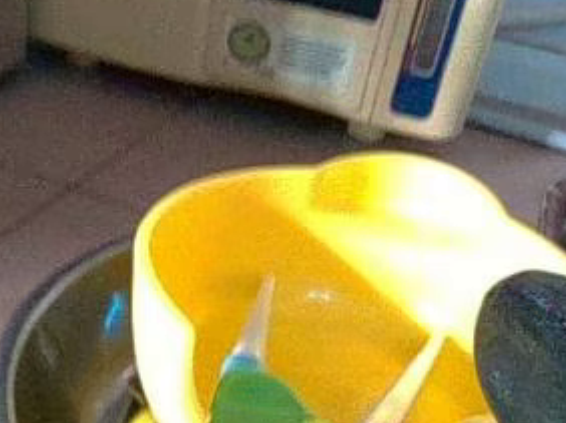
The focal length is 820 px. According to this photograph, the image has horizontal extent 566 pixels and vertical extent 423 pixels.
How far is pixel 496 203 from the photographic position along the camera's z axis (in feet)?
0.753

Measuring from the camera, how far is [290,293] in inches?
9.05

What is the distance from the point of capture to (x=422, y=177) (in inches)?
9.56

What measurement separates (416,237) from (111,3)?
0.212 m

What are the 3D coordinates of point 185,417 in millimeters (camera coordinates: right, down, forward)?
(-18, 38, 144)

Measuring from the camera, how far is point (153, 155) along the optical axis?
1.148ft

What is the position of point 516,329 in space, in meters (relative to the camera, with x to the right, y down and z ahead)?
(0.027, 0.014, 0.097)

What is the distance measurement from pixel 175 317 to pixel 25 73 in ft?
0.926

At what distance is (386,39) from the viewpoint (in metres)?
0.357

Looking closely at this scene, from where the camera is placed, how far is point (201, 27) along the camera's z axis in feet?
1.214

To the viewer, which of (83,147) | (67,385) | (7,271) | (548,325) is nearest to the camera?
(548,325)

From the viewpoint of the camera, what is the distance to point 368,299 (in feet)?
0.770

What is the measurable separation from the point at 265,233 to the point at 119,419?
0.066m

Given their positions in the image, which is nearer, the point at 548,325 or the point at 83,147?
the point at 548,325

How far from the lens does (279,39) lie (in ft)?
1.199

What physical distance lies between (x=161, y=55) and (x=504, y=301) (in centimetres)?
30.3

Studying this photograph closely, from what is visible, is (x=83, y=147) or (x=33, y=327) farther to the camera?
(x=83, y=147)

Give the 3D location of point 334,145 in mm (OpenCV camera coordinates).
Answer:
(23, -30, 392)

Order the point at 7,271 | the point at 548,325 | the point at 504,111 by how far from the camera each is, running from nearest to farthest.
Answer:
the point at 548,325 < the point at 7,271 < the point at 504,111

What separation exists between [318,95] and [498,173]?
0.340ft

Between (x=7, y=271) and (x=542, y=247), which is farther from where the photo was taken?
(x=7, y=271)

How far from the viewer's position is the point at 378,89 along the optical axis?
366 millimetres
